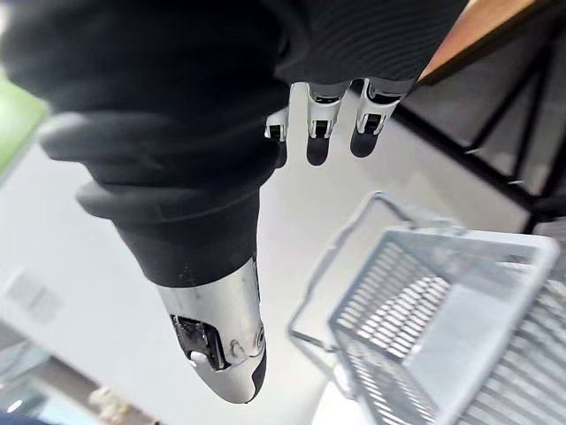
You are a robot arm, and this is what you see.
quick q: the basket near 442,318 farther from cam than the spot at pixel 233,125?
yes

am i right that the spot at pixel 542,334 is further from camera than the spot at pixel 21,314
no

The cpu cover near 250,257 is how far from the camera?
no cpu cover in this image

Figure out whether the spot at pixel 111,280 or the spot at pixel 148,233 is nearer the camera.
the spot at pixel 148,233

